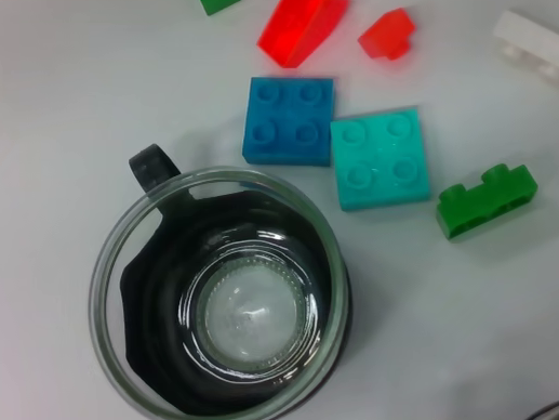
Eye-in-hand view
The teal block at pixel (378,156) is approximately 3.1 cm in width.
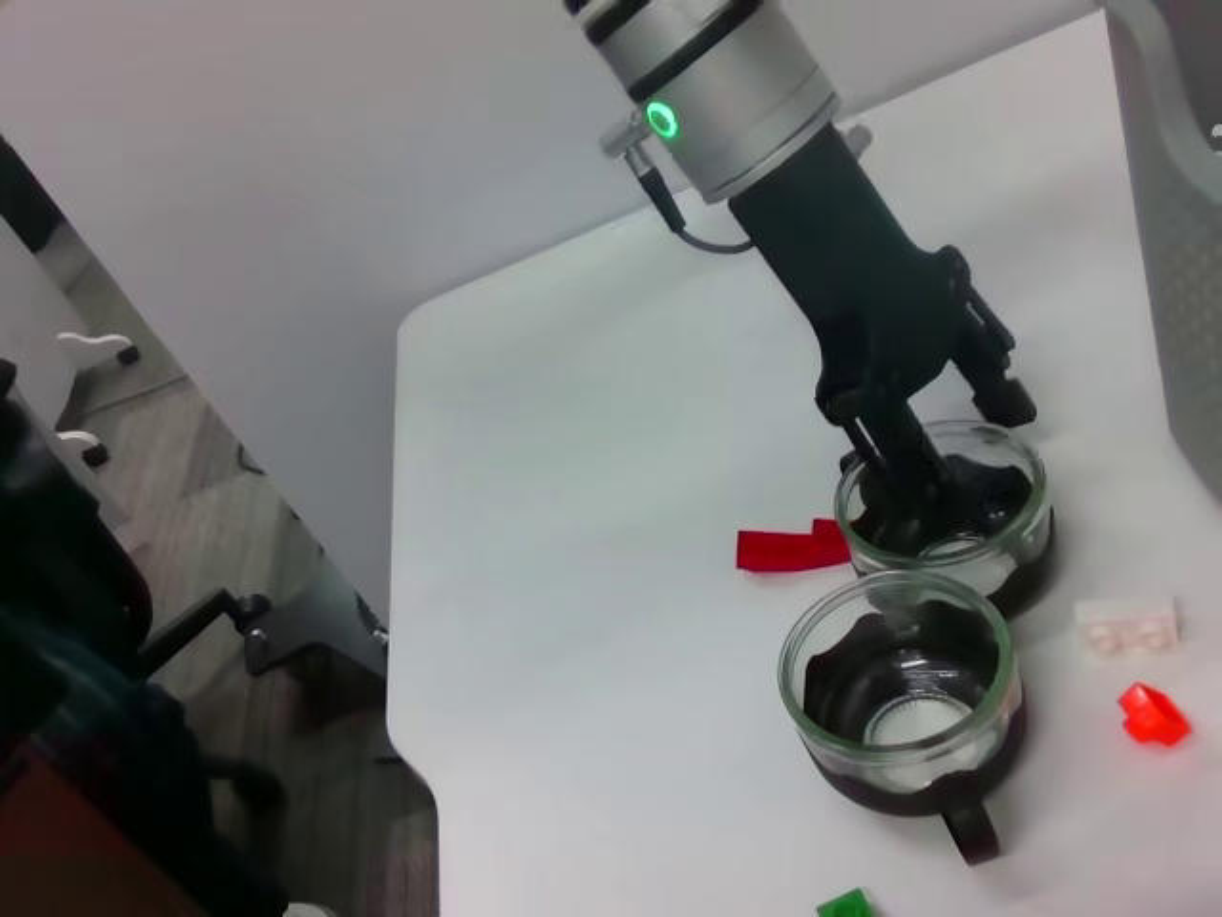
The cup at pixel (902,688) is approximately 8.5 cm in width.
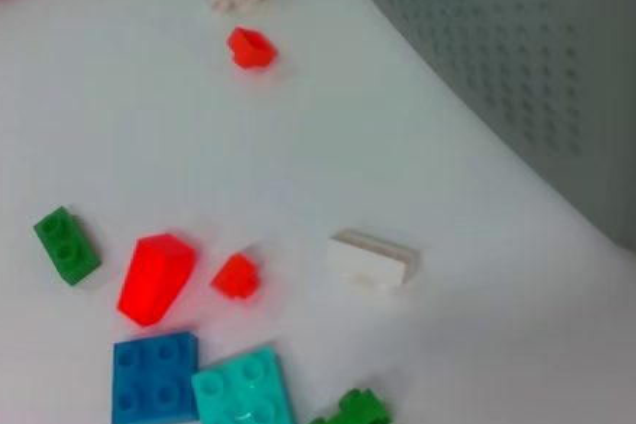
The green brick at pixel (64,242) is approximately 1.7 cm in width.
